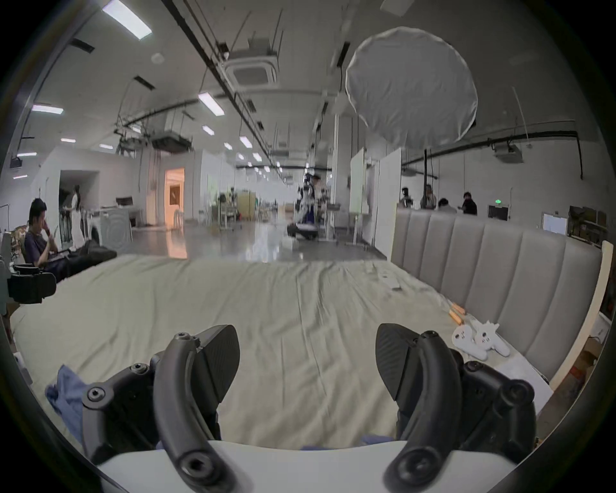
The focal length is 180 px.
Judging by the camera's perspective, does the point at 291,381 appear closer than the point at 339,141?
Yes

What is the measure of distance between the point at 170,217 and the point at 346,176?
6955 millimetres

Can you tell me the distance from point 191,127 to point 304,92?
4.639m

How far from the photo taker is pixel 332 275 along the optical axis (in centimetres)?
88.2

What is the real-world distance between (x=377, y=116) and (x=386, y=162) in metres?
2.192

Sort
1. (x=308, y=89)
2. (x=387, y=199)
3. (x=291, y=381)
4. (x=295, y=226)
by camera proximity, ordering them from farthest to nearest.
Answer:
(x=308, y=89), (x=295, y=226), (x=387, y=199), (x=291, y=381)

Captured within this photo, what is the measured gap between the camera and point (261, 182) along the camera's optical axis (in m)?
7.207

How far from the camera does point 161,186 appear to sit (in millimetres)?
5634

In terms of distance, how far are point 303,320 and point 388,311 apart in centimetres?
29.1

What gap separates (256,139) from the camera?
6504mm

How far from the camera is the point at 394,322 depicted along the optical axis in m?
0.502

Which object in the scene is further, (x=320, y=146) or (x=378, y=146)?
(x=320, y=146)

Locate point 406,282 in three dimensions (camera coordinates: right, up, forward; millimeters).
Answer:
(472, -171, 780)

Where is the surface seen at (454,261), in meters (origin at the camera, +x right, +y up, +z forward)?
(0.593, -0.058, 0.585)

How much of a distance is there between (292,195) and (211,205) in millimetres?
3295

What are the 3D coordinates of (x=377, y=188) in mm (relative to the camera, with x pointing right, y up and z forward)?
(1382, 1162, 3378)

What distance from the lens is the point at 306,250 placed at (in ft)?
11.032

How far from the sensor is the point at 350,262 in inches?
43.36

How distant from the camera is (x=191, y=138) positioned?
217.75 inches

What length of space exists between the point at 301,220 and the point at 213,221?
4.072 meters

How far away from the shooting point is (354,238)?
13.013 ft

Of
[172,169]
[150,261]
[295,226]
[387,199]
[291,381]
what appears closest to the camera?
[291,381]

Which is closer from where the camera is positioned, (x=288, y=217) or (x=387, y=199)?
(x=387, y=199)
